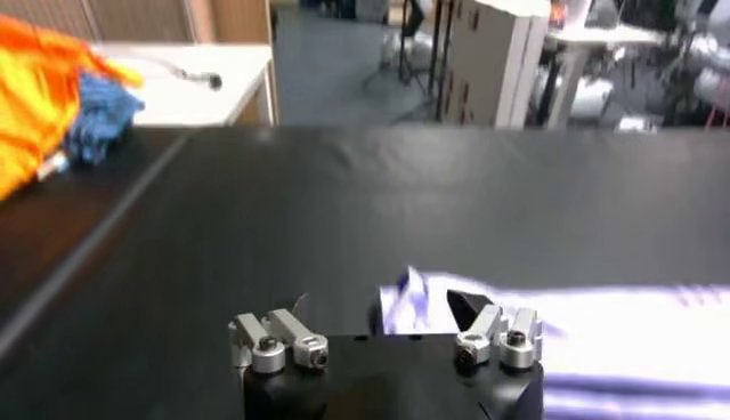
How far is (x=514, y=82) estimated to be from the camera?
4.216 ft

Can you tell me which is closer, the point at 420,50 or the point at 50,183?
the point at 50,183

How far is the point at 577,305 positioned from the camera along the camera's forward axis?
329mm

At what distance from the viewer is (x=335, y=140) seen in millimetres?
594

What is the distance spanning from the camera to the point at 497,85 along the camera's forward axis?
133.1 cm

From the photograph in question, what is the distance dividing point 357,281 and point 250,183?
0.223 metres

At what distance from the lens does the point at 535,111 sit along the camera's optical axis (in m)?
2.715

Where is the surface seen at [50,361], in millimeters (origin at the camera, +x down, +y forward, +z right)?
(114, 284, -240)

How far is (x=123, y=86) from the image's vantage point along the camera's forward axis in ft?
2.020

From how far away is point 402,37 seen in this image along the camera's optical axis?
337.8 cm

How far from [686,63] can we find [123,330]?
1.953 m

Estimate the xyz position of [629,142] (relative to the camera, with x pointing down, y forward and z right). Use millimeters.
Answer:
(-114, 611, 433)

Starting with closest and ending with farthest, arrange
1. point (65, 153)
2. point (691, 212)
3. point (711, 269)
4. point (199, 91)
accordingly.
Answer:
point (711, 269) < point (691, 212) < point (65, 153) < point (199, 91)

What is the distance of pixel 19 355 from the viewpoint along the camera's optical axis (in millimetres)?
287

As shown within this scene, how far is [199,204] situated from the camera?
17.81 inches

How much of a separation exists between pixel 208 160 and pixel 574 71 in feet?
4.802

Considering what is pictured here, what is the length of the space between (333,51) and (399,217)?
4.287 meters

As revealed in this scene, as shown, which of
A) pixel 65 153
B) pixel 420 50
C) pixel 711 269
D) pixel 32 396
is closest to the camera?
pixel 32 396

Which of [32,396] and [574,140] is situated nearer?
[32,396]

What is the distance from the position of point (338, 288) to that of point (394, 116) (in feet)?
8.362

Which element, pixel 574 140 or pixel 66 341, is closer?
pixel 66 341

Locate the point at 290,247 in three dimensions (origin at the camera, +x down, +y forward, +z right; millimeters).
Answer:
(37, 395, -79)

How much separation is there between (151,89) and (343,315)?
72.9 centimetres
